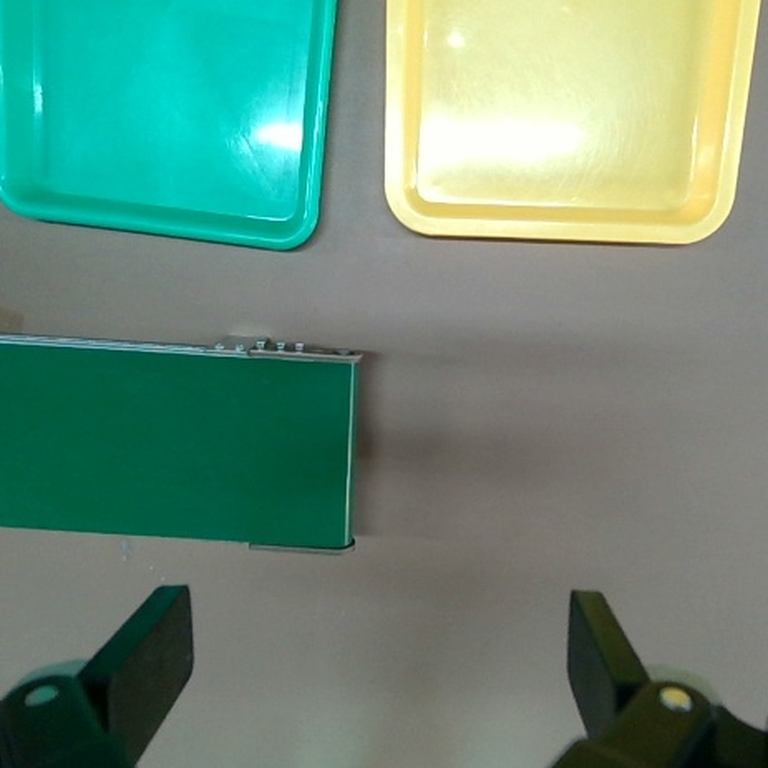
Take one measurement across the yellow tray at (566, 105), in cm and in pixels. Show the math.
Physical size ≈ 26.6 cm
Edge pixels: (387, 104), (746, 108)
Size in pixels = sqrt((746 - 387)^2 + (108 - 104)^2) = 359 px
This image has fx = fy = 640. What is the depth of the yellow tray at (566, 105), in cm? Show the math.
Distance = focal length * physical size / size in pixels = 640 * 26.6 / 359 = 47.4 cm
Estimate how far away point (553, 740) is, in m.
0.62
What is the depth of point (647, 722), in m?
0.10
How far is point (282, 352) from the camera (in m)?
0.47
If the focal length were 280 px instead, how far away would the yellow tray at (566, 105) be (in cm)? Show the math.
Distance = focal length * physical size / size in pixels = 280 * 26.6 / 359 = 20.7 cm
